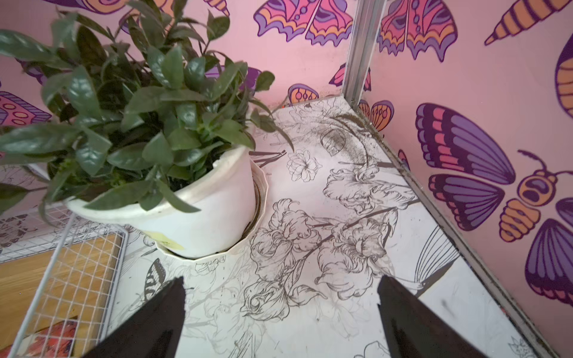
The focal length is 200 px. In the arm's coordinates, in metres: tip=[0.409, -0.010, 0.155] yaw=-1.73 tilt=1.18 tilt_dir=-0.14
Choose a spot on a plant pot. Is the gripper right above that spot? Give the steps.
Plant pot: at (200, 234)
Spot straight below the gripper: (289, 329)
Gap right in the picture ~ -0.083 m
Gap up in the picture ~ 0.065 m
Picture right, in the arm's axes = (cos(yaw), sin(yaw)) = (cos(-1.73), sin(-1.73)) = (-0.159, -0.987)
Picture up, in the arm's axes = (-sin(yaw), cos(yaw)) = (0.987, -0.159)
Move = gap right * picture right + gap up * picture up = -0.083 * (-0.159, -0.987) + 0.065 * (0.987, -0.159) = (0.077, 0.072) m
Goal = tip + move = (0.409, -0.010) + (0.077, 0.072) = (0.486, 0.062) m
Distance to move = sqrt(0.077**2 + 0.072**2) = 0.105 m
Lined up (within 0.02 m)? 0.105 >= 0.02, so no
